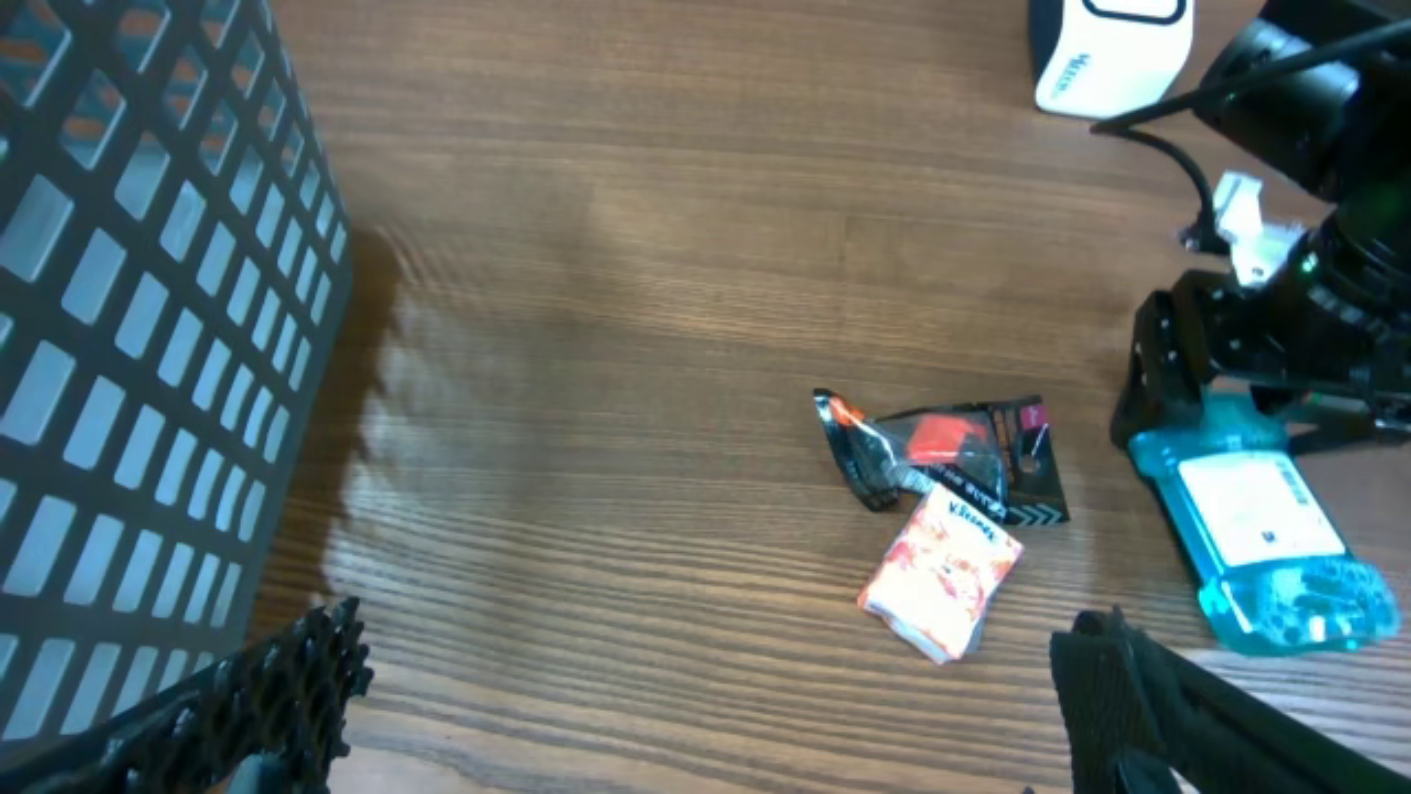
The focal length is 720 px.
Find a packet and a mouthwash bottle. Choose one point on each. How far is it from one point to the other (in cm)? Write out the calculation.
Packet: pixel (973, 448), depth ≈ 38.3 cm
Mouthwash bottle: pixel (1295, 598), depth ≈ 32.9 cm
Offset in the image plane ≈ 14.6 cm
Depth offset = 38.3 - 32.9 = 5.4 cm
Distance = √(offset in the image plane² + depth offset²) = √(14.6² + 5.4²) = 15.6 cm
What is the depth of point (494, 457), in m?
0.386
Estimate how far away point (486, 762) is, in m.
0.330
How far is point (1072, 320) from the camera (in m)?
0.449
